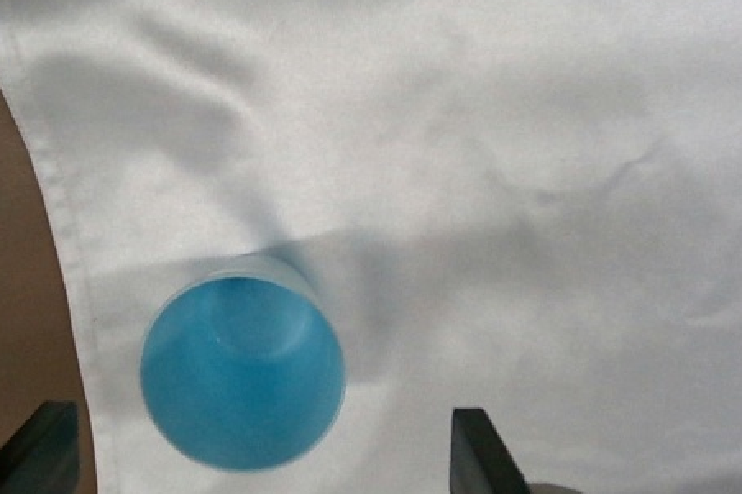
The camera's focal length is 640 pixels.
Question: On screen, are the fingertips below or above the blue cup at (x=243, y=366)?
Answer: Below

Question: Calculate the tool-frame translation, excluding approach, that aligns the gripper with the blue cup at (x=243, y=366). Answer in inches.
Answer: Left by 0.8in, down by 1.3in

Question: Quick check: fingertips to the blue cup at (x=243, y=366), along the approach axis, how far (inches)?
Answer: 5.6in

